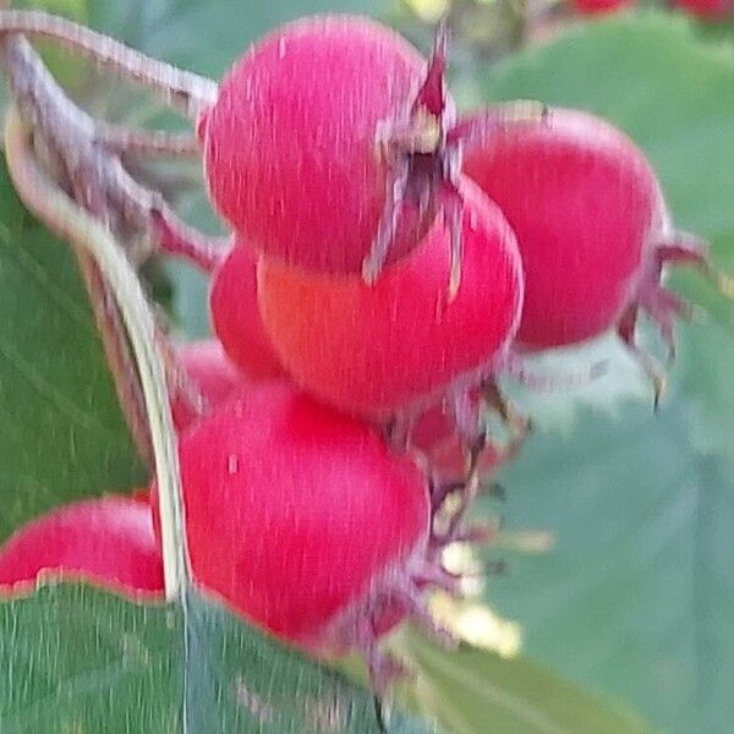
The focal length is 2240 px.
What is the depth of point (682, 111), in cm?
15.6
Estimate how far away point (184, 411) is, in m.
0.122
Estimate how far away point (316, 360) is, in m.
0.113
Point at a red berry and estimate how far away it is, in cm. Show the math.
Position in the image: (584, 229)
Edges: (535, 126), (635, 346)
Size in pixels = sqrt((635 - 535)^2 + (346 - 126)^2) = 242 px
Physical size: about 1.3 cm
Distance from the camera = focal length * physical size / size in pixels = 2240 * 1.3 / 242 = 12.0 cm
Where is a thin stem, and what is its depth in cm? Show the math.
Position in the image: (133, 324)
Edges: (16, 111), (189, 585)
Size in pixels = sqrt((189 - 16)^2 + (585 - 111)^2) = 505 px
Physical size: about 2.5 cm
Distance from the camera = focal length * physical size / size in pixels = 2240 * 2.5 / 505 = 11.1 cm
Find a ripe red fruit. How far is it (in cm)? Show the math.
Position in the image: (303, 518)
Edges: (208, 417), (396, 615)
Size in pixels = sqrt((396 - 208)^2 + (615 - 417)^2) = 273 px
Physical size: about 1.4 cm
Distance from the camera = focal length * physical size / size in pixels = 2240 * 1.4 / 273 = 11.5 cm
